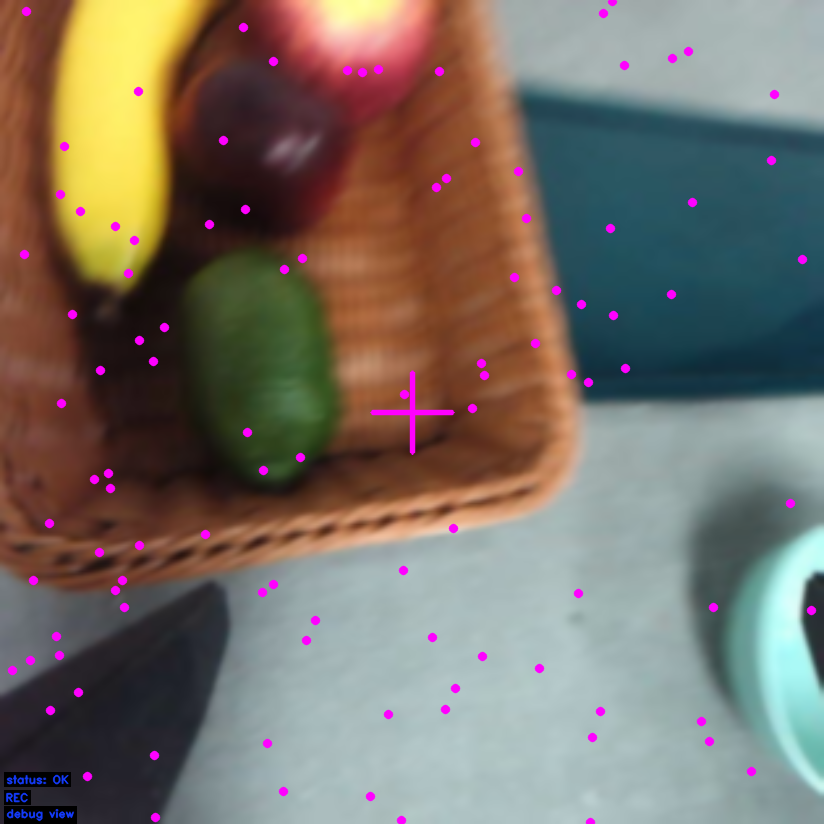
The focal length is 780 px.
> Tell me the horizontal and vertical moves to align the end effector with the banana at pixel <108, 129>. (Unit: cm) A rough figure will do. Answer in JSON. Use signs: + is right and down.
{"right_cm": -14, "down_cm": -7}
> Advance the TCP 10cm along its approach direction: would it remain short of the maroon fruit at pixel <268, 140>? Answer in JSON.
{"estimate": true}
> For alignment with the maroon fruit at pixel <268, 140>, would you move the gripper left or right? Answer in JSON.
{"estimate": "left"}
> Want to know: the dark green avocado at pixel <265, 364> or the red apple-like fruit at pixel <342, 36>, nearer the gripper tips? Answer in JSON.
{"estimate": "dark green avocado"}
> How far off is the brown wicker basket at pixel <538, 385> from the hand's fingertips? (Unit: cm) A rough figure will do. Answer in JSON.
{"estimate_cm": 18}
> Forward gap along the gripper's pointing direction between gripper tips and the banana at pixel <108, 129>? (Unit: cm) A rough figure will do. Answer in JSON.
{"estimate_cm": 18}
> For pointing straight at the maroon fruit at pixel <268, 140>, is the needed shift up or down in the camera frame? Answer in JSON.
{"estimate": "up"}
